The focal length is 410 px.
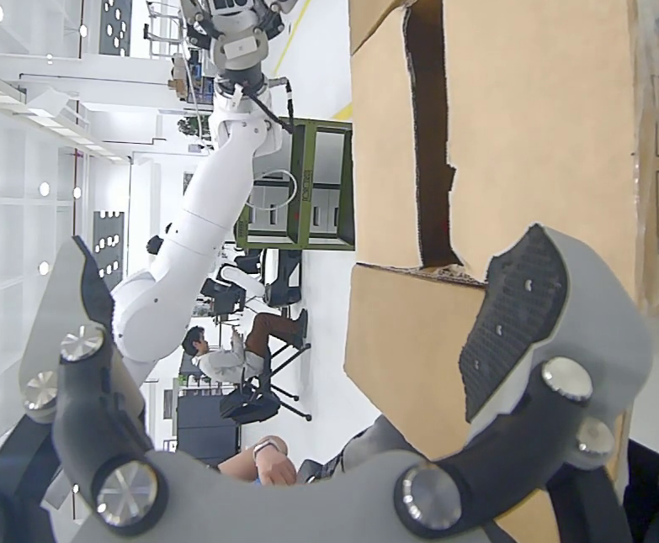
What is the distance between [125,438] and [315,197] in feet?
7.264

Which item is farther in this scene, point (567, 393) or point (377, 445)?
point (377, 445)

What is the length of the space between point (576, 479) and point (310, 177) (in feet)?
6.676

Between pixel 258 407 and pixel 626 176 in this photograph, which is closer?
pixel 626 176

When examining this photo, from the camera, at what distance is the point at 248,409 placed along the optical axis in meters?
3.625

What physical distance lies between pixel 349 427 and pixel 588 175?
105.35 inches

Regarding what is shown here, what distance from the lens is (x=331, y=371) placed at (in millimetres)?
3006

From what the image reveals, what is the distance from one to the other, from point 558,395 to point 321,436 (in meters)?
3.339

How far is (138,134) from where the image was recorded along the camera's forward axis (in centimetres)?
619.0

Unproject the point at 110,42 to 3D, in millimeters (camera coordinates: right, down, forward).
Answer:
(-3489, -3595, 5669)

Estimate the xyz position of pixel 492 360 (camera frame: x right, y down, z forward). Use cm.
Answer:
(3.3, 1.8, 8.6)

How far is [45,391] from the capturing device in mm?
78

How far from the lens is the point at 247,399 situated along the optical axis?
359.1 cm

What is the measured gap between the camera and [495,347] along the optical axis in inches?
3.40

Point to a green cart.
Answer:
[314, 187]

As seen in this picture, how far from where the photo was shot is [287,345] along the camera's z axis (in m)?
3.693

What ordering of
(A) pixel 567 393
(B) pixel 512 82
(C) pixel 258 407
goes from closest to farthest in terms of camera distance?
(A) pixel 567 393 < (B) pixel 512 82 < (C) pixel 258 407

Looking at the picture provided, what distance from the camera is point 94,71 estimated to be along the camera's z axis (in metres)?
4.960
